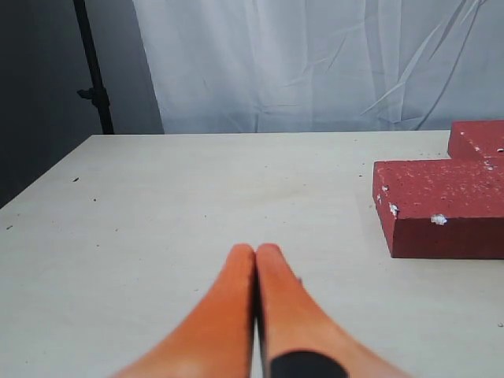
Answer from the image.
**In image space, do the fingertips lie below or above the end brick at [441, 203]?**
The fingertips appear below the end brick at [441, 203] in the image.

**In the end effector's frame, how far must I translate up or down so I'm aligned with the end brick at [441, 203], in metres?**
The gripper should go 0.097 metres down.

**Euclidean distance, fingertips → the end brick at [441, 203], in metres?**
0.333 metres in a straight line.

